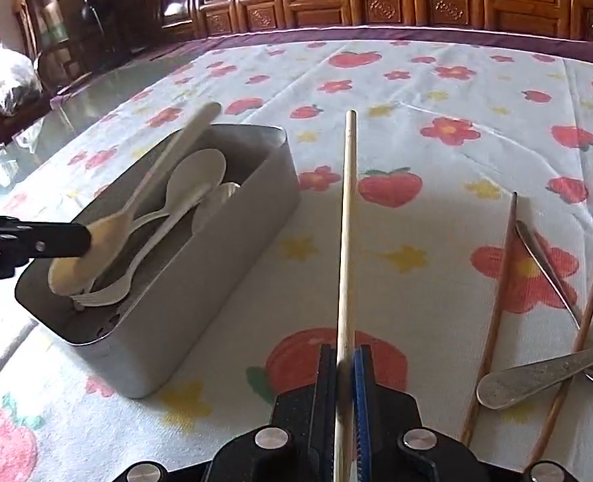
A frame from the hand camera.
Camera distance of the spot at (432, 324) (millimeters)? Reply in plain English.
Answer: In this image, the depth of the spot at (432, 324) is roughly 207 mm.
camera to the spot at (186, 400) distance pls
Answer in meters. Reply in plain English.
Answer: The z-distance from the camera to the spot at (186, 400) is 0.204 m.
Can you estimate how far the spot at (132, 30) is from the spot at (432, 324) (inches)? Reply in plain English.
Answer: In the real scene, the spot at (432, 324) and the spot at (132, 30) are separated by 83.1 in, point to point.
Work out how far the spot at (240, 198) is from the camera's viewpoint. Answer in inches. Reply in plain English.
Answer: Measured from the camera, the spot at (240, 198) is 9.7 in away.
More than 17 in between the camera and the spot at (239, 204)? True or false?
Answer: False.
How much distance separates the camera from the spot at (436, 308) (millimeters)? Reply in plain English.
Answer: Along the camera's viewing axis, the spot at (436, 308) is 214 mm out.
